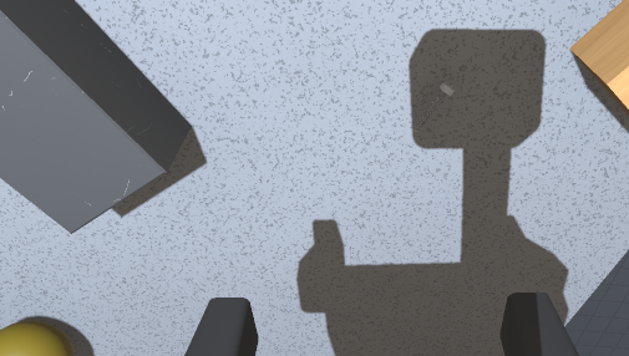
From where the picture was taken, pixel (x=233, y=152) is about 0.23 metres away.
Judging by eye, the box at (x=3, y=62) is 0.17 metres from the camera.
Pixel (x=454, y=115) appears at a camera distance of 0.21 metres.
Measured from the camera, the farther of pixel (x=439, y=331) and pixel (x=627, y=152) is pixel (x=439, y=331).
